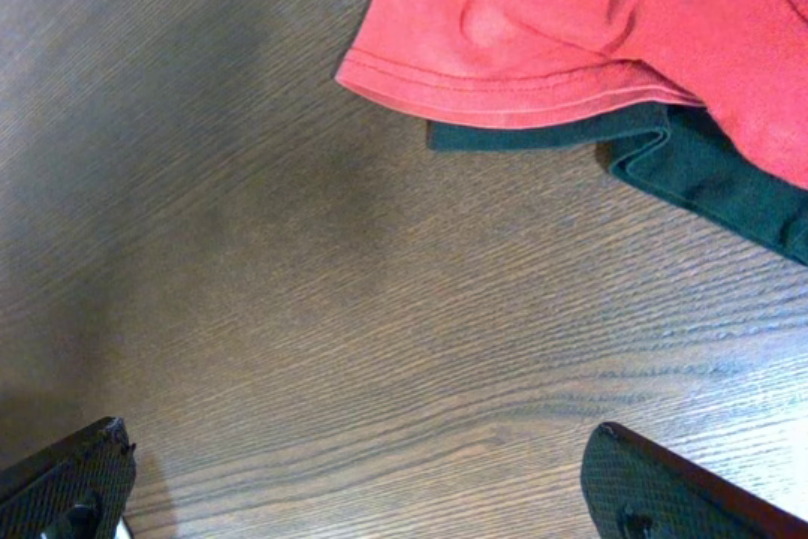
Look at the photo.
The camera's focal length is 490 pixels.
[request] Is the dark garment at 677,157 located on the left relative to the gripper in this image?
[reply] No.
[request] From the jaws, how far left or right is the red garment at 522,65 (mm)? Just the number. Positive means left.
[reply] -68
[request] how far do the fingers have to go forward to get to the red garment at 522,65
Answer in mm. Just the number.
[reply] 148
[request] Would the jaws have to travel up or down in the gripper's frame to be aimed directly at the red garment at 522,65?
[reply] up
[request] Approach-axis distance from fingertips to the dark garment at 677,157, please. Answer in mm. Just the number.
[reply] 114
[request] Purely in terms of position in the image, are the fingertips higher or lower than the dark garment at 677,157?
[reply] Lower.
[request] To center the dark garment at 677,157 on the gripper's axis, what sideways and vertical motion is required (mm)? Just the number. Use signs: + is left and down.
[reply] (-121, -33)
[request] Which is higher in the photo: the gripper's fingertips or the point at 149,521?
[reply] The gripper's fingertips.
